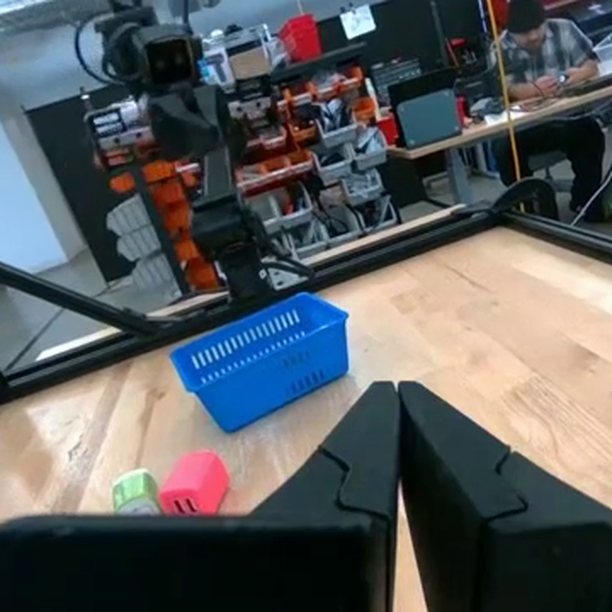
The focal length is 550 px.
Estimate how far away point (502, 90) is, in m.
2.37
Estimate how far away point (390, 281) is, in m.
0.70
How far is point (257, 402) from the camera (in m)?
0.47
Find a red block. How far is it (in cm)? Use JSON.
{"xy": [196, 483], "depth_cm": 37.0}
